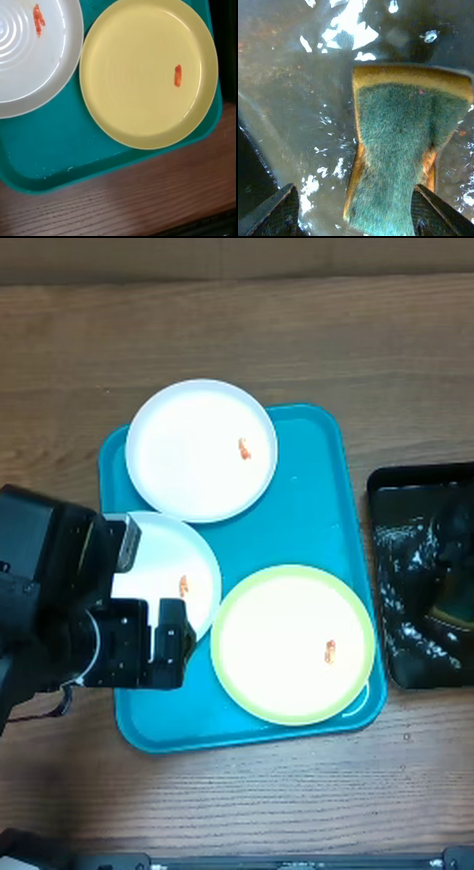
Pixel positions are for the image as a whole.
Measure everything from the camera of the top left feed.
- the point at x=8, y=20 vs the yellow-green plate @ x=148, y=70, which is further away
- Comparing how far the point at x=8, y=20 and the yellow-green plate @ x=148, y=70 are from the camera, the farther is the yellow-green plate @ x=148, y=70.
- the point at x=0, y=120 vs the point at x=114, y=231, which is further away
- Comparing how far the point at x=0, y=120 and the point at x=114, y=231 are from the camera, the farther is the point at x=114, y=231.
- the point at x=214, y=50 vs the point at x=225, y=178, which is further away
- Comparing how far the point at x=214, y=50 and the point at x=225, y=178 are from the camera, the farther is the point at x=225, y=178.
